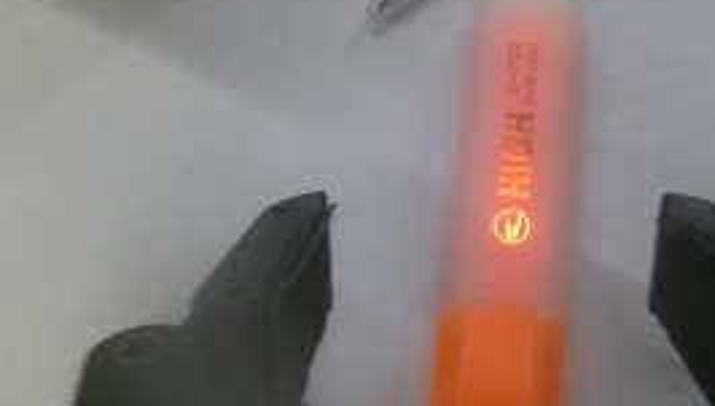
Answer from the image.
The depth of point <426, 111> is 141 millimetres.
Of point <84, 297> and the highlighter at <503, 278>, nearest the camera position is the highlighter at <503, 278>.
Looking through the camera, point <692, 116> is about 126 millimetres away.
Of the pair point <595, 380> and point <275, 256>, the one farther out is point <595, 380>.
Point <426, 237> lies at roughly 130 millimetres from the camera.
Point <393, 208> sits 134 millimetres from the camera.
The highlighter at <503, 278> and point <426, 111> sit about 49 millimetres from each other.
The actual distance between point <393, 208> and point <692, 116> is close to 73 millimetres.
